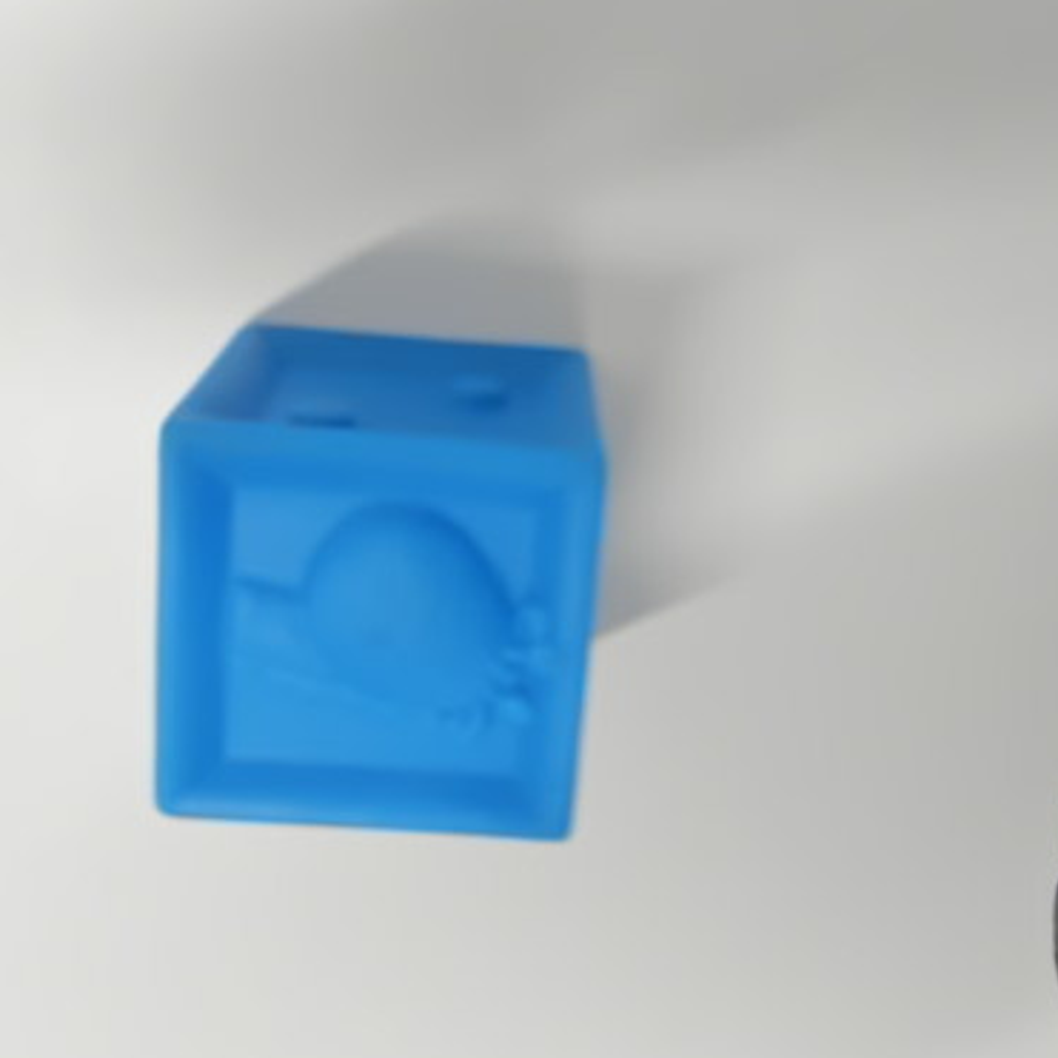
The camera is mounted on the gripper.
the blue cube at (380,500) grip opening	5.1 cm
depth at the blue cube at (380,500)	16.7 cm
